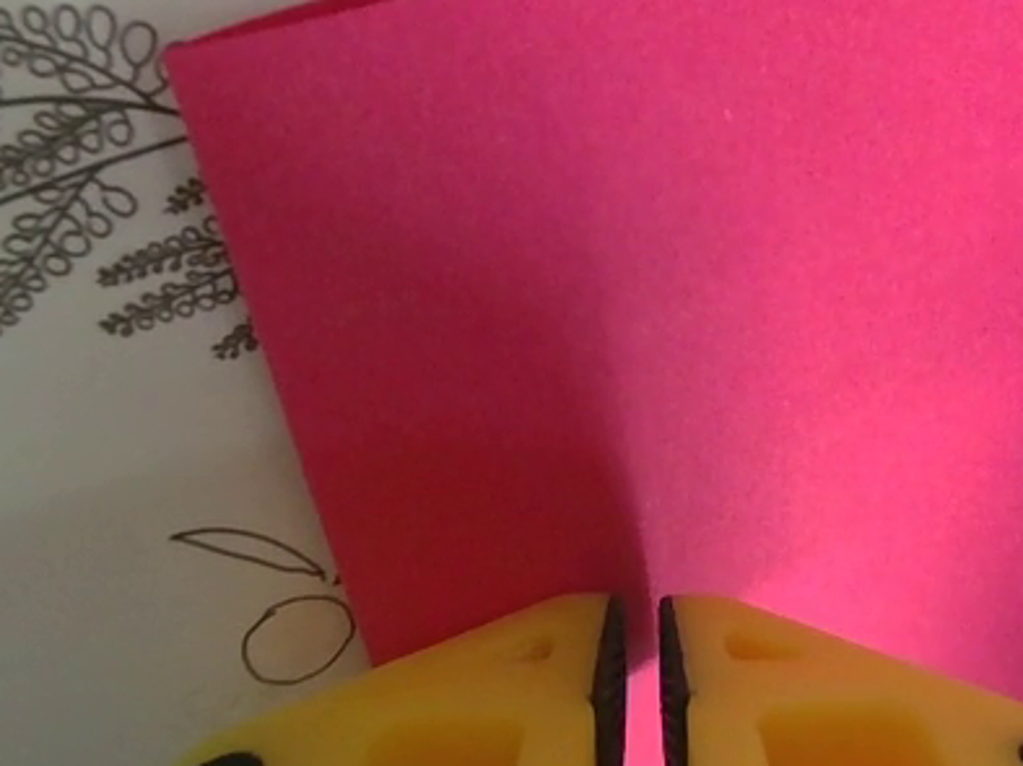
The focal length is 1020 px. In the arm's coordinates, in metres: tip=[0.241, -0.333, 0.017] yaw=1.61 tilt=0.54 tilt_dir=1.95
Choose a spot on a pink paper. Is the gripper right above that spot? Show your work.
Pink paper: pixel (715, 253)
Where the gripper would land: (634, 626)
Gap right in the image: about 0.007 m
Gap up in the image: about 0.036 m
Image right, in the arm's axes = (cos(yaw), sin(yaw)) = (cos(1.61), sin(1.61)) = (-0.039, 0.999)
Image up, in the arm's axes = (-sin(yaw), cos(yaw)) = (-0.999, -0.039)
Move = gap right * image right + gap up * image up = 0.007 * (-0.039, 0.999) + 0.036 * (-0.999, -0.039) = (-0.036, 0.006) m
Goal = tip + move = (0.241, -0.333) + (-0.036, 0.006) = (0.205, -0.327) m
Distance to move = sqrt((-0.036)^2 + 0.006^2) = 0.036 m
Lined up (within 0.02 m)? 0.036 >= 0.02, so no
